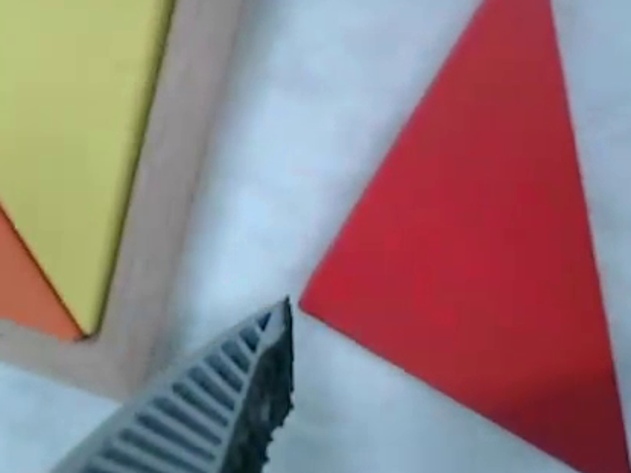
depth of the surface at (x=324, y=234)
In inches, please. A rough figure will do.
5 inches
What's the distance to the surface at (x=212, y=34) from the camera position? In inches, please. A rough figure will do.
4 inches
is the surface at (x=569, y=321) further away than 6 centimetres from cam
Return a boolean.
true
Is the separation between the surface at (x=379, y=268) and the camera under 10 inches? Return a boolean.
true
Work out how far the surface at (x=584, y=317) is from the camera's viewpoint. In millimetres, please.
117 millimetres
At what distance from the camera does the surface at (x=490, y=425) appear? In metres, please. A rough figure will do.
0.13 metres
